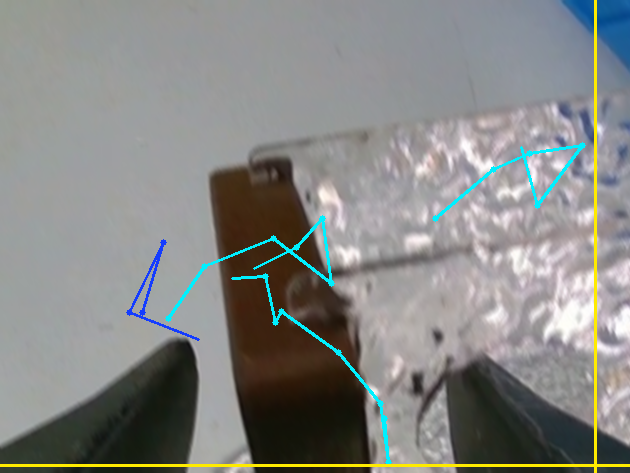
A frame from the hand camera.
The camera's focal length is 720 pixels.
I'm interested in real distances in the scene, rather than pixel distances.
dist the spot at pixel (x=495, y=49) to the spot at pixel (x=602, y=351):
28.0 centimetres
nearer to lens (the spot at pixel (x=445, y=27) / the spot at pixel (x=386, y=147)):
The spot at pixel (x=386, y=147)
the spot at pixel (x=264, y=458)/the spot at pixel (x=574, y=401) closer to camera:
The spot at pixel (x=264, y=458)
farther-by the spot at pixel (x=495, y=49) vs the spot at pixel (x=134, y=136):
5.0 centimetres
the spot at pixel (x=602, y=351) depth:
12.9 centimetres
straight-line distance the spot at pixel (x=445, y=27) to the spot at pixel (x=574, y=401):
27.4 centimetres
